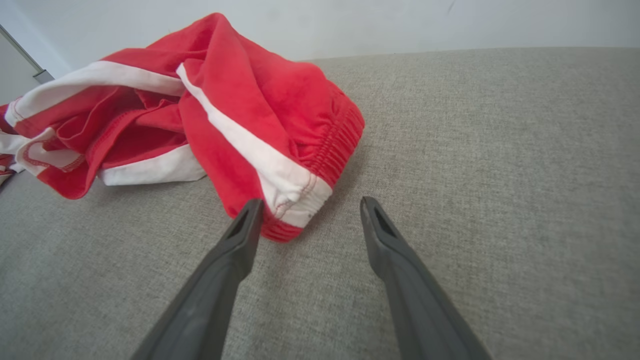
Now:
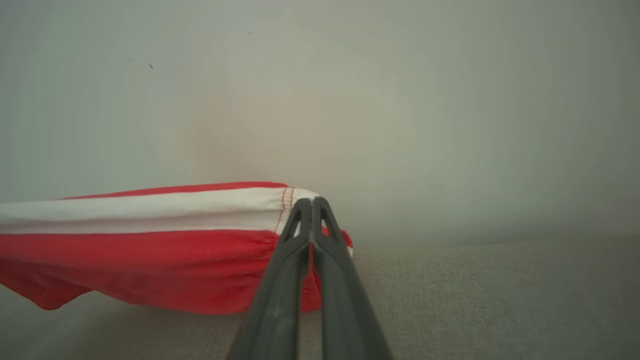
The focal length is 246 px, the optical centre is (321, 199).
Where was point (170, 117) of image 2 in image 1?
out of view
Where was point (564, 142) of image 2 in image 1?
out of view
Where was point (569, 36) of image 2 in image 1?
out of view
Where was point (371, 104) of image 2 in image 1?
out of view
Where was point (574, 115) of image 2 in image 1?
out of view
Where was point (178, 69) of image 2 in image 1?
out of view
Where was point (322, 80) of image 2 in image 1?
out of view
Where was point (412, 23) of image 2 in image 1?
out of view
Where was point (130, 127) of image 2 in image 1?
out of view
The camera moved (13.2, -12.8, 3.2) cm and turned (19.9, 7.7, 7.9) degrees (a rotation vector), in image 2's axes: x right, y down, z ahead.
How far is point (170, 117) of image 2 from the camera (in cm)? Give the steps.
Same point in image 1: out of view, so can't triangulate
Estimated depth ≈ 37.9 cm
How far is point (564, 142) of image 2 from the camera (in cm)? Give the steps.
Same point in image 1: out of view, so can't triangulate
Estimated depth ≈ 28.8 cm
